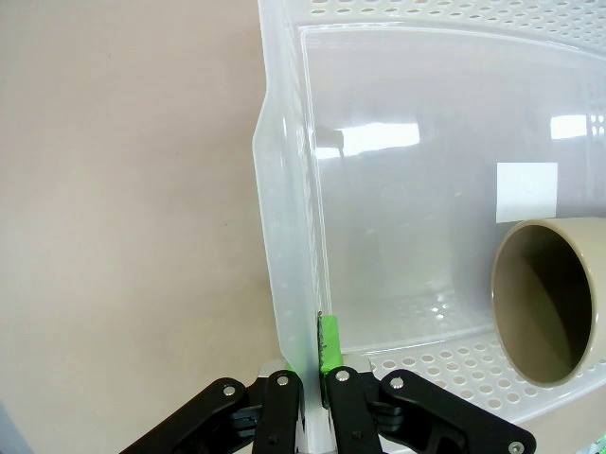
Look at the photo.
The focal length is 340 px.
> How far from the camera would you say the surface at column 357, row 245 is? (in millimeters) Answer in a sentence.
Relative to the camera, the surface at column 357, row 245 sits at a depth of 199 millimeters.
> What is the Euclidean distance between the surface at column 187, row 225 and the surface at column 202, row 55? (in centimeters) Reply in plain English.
Straight-line distance, the surface at column 187, row 225 to the surface at column 202, row 55: 10.5 centimeters.
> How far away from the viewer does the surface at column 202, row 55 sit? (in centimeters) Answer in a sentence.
The estimated depth of the surface at column 202, row 55 from the camera is 18.0 centimeters.
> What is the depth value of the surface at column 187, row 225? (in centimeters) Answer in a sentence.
The camera is separated from the surface at column 187, row 225 by 20.5 centimeters.
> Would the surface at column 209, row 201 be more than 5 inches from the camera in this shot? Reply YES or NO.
YES
